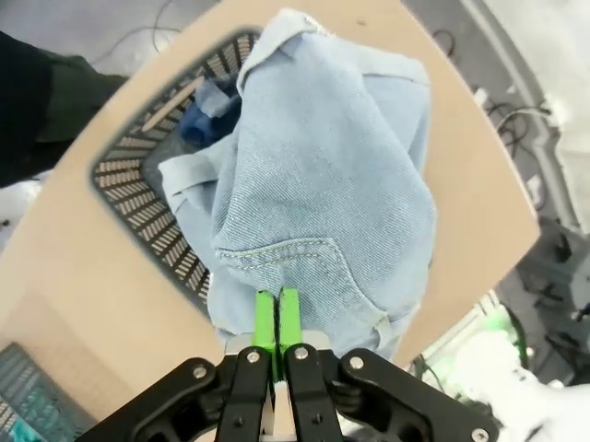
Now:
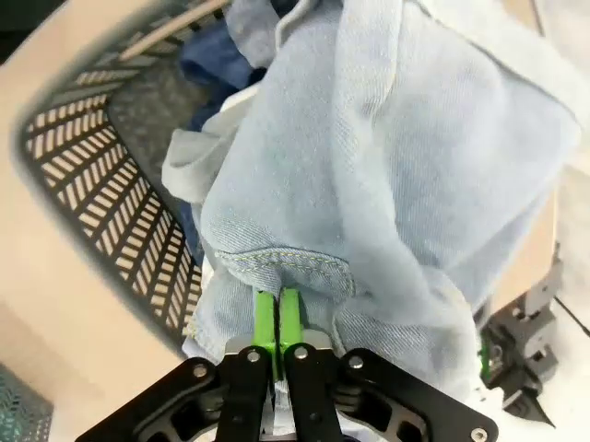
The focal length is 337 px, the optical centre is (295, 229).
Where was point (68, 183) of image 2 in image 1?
[121, 203]
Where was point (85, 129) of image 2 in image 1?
[128, 179]
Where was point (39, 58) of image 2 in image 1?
[91, 144]
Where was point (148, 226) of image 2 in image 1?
[175, 237]
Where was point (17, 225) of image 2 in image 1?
[84, 263]
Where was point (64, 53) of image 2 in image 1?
[107, 139]
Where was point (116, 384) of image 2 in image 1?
hidden
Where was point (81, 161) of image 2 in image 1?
[128, 195]
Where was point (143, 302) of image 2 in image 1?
[169, 270]
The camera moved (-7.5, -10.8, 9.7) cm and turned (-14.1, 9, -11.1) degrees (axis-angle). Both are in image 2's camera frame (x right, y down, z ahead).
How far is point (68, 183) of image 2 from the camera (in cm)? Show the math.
Same point in image 1: (121, 203)
Lens distortion: too large to triangulate
Depth by eye ≈ 16.2 cm
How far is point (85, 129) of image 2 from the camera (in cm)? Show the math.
Same point in image 1: (128, 179)
Lens distortion: too large to triangulate
Depth by eye ≈ 19.5 cm
